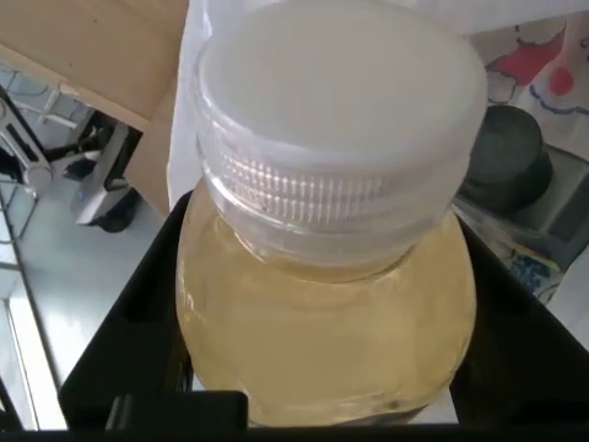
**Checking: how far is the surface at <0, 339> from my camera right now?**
2.3 meters

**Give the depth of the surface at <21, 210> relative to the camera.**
2.8 meters

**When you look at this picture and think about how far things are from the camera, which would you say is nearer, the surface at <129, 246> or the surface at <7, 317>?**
The surface at <129, 246>

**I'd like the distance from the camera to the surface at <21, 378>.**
2.1 meters

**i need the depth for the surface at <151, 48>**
0.5 meters

